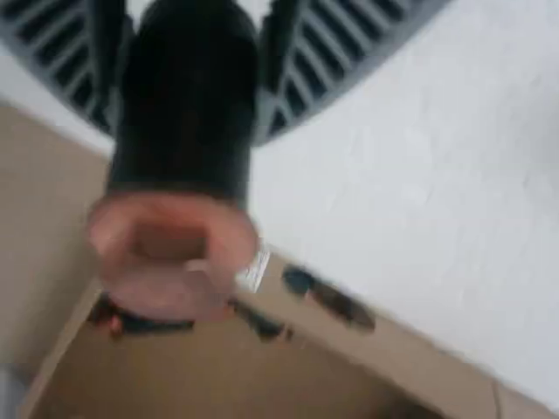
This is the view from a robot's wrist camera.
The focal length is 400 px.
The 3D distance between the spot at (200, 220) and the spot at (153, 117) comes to 2.9 cm.
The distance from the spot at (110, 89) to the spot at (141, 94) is 1.3 cm.
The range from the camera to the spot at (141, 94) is 10.5 cm.
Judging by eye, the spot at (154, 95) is 10.3 cm from the camera.
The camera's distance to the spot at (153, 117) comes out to 10.0 cm.
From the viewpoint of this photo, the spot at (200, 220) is 9.4 cm away.
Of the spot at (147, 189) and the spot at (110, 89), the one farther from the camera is the spot at (110, 89).
